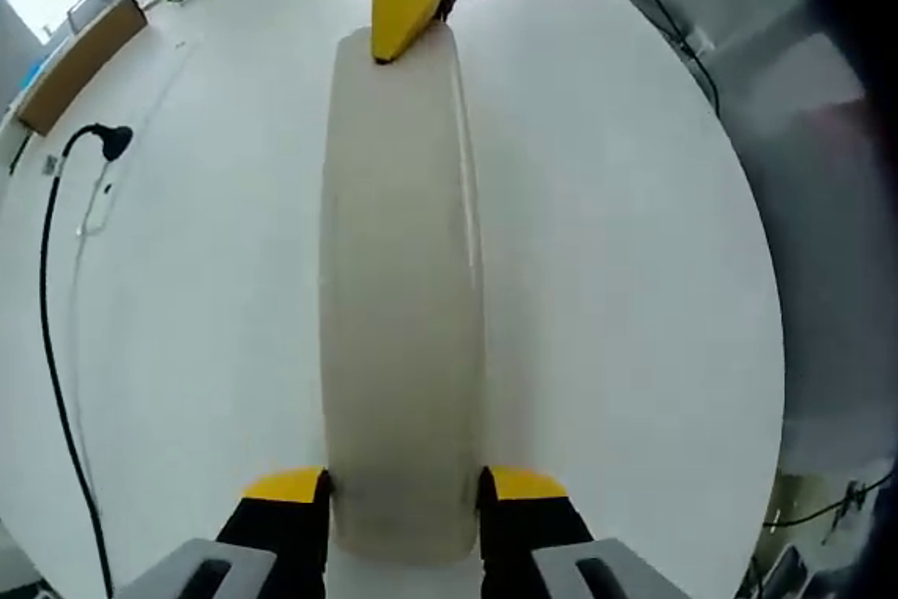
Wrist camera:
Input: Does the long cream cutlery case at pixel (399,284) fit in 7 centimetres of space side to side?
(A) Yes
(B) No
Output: A
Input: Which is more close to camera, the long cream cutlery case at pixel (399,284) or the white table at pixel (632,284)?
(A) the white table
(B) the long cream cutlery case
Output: B
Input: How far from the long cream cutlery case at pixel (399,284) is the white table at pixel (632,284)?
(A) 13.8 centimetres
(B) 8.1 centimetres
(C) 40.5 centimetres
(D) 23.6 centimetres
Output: A
